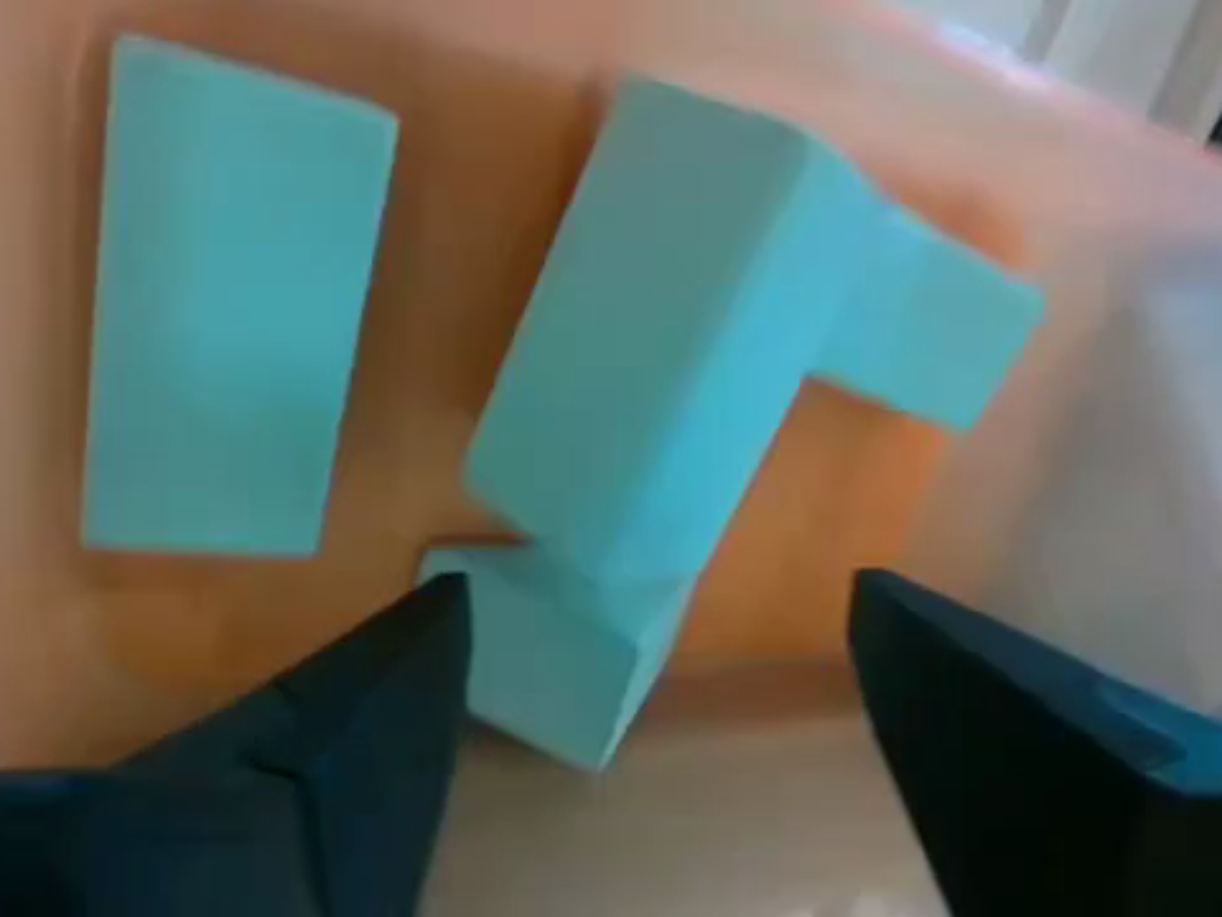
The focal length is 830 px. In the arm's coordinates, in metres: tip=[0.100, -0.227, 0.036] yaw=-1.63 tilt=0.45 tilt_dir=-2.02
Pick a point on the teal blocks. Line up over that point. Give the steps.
Teal blocks: pixel (650, 436)
Going straight down, the gripper lands at: (540, 466)
Gap right in the picture ≈ 0.002 m
Gap up in the picture ≈ 0.023 m
Picture right, in the arm's axes = (cos(yaw), sin(yaw)) = (cos(-1.63), sin(-1.63)) = (-0.059, -0.998)
Picture up, in the arm's axes = (-sin(yaw), cos(yaw)) = (0.998, -0.059)
Move = gap right × picture right + gap up × picture up = 0.002 × (-0.059, -0.998) + 0.023 × (0.998, -0.059) = (0.023, -0.003) m
Target = tip + move = (0.100, -0.227) + (0.023, -0.003) = (0.123, -0.230) m
Length of the move = √(0.023² + (-0.003)²) = 0.023 m
Lined up already (within 0.02 m)? 0.023 ≥ 0.02, so no
